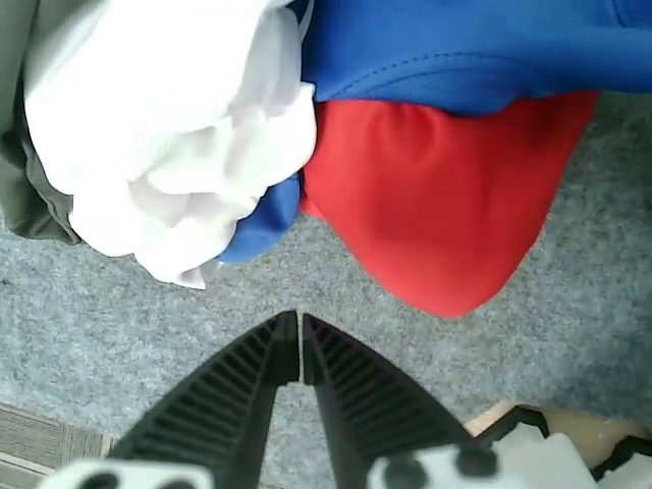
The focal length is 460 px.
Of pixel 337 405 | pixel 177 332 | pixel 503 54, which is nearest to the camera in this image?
pixel 337 405

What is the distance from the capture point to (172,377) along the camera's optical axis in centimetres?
25.6

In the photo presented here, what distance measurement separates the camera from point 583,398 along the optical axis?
0.22 meters

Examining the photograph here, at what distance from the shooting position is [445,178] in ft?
0.48

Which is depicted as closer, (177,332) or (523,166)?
(523,166)

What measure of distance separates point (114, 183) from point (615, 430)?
0.25m

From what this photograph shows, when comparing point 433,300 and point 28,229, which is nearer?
point 433,300

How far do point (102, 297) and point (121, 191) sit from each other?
14.3 centimetres

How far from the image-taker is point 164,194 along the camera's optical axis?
0.14m

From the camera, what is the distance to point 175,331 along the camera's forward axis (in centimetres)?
24.8

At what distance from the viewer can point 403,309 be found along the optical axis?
0.23m

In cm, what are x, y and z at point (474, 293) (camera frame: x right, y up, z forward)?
(5.2, -1.7, 16.0)

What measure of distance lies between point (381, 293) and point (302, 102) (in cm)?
11.1

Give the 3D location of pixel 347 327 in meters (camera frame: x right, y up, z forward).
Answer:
(0.012, -0.042, 0.232)

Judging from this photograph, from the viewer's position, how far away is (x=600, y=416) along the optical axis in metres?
0.22

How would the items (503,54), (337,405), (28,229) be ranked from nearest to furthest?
1. (337,405)
2. (503,54)
3. (28,229)

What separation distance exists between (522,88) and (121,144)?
0.377 ft

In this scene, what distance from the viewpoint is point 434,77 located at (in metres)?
0.13

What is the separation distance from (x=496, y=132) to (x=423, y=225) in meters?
0.04

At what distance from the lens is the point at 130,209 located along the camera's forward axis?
0.438 feet

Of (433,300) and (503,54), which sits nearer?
(503,54)

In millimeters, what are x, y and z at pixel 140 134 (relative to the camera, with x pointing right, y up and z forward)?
(-47, 28, 118)
